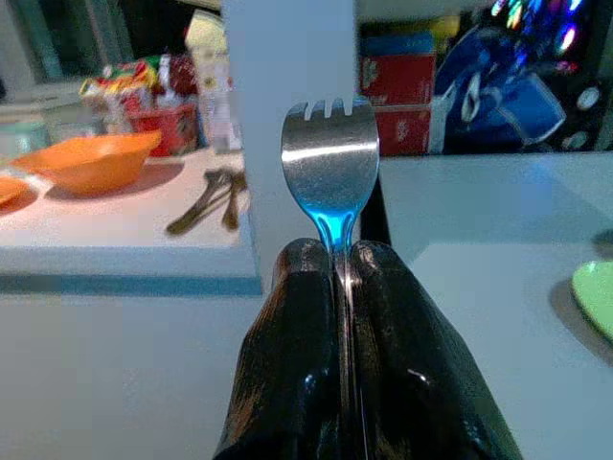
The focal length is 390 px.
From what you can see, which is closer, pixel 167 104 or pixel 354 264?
pixel 354 264

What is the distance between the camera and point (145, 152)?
0.542 m

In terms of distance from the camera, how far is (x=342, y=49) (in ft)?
0.880

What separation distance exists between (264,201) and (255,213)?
0.050ft

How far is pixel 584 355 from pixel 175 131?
25.42 inches

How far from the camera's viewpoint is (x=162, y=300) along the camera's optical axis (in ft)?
1.425

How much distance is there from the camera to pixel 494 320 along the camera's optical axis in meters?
0.361

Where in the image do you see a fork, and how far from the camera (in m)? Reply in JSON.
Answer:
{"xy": [330, 176], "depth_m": 0.113}

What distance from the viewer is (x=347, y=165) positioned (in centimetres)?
11.4

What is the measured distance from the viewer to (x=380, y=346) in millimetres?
63

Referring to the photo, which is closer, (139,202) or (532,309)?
(532,309)

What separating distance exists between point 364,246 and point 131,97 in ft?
2.628

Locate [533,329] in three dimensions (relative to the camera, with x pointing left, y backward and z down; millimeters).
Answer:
(-201, -347, 92)

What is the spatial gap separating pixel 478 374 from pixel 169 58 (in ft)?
2.654

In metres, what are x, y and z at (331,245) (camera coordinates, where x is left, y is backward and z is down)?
(-0.007, -0.109, 0.006)

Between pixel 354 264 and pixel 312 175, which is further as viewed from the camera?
pixel 312 175

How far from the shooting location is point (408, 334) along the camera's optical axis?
0.062m

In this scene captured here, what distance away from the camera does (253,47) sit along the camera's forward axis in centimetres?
27.9
